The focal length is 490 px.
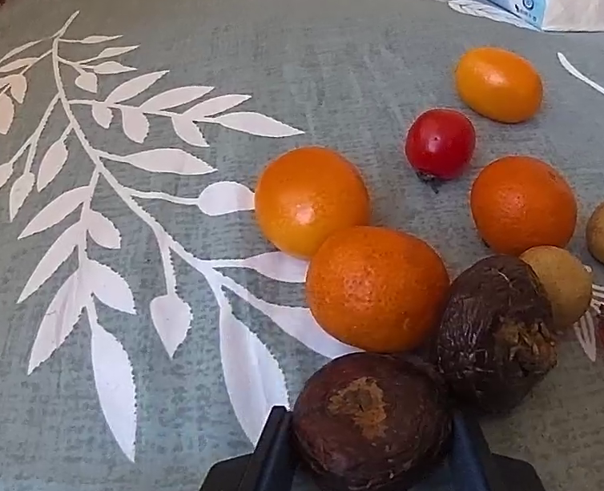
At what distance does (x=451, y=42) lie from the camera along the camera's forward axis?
11.15 inches

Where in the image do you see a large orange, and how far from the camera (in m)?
(377,290), 0.122 m

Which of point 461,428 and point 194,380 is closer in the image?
point 461,428

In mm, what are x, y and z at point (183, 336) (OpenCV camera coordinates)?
(-37, 28, 149)

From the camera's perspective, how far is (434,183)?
19.5 centimetres

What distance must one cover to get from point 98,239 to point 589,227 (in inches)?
7.30

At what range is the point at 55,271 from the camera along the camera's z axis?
16.7cm

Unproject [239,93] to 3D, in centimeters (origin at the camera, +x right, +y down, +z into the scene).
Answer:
(-3.3, -7.8, 24.3)

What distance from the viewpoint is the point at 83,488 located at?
0.113m

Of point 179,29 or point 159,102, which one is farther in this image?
point 179,29

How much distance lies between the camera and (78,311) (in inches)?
6.12

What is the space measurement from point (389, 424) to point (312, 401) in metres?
0.020

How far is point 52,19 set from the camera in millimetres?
349

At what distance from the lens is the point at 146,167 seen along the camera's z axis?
0.679 ft

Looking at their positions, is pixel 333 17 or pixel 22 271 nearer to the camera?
pixel 22 271

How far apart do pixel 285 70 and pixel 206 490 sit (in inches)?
8.79

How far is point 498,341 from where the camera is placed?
108 millimetres

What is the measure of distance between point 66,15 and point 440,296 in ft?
1.287

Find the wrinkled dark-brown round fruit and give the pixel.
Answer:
(371, 428)
